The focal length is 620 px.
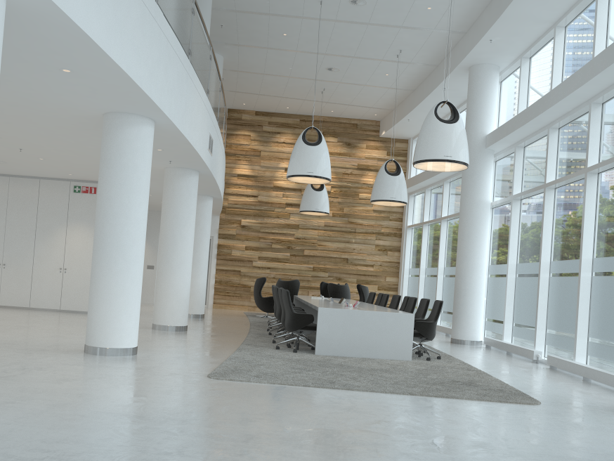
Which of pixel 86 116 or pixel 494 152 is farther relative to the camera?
pixel 494 152

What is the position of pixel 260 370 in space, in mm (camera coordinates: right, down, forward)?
(-553, 1684, 7396)

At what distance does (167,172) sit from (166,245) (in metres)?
1.40

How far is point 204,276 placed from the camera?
51.3 feet

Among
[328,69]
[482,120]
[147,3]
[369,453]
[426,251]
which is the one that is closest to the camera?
[369,453]

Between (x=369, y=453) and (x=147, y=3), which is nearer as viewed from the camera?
(x=369, y=453)

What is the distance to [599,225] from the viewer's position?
376 inches

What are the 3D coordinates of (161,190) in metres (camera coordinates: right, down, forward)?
(-3.58, -0.99, 15.36)

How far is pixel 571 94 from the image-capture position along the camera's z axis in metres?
9.78

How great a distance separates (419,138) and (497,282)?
17.2 feet

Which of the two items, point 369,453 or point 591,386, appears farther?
point 591,386

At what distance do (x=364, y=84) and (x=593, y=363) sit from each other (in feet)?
34.9

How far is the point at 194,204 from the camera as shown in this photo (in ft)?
39.5

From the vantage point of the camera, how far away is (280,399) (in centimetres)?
576

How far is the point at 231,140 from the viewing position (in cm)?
2103

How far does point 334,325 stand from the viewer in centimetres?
947

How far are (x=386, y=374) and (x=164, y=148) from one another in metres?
5.15

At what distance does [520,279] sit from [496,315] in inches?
57.1

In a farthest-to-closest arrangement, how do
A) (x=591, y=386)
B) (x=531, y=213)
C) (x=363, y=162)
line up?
(x=363, y=162), (x=531, y=213), (x=591, y=386)

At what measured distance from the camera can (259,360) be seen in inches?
325

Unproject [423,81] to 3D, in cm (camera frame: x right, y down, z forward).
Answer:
(312, -399, 1700)

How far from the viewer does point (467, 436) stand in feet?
15.8

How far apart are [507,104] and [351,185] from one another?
7.63 metres
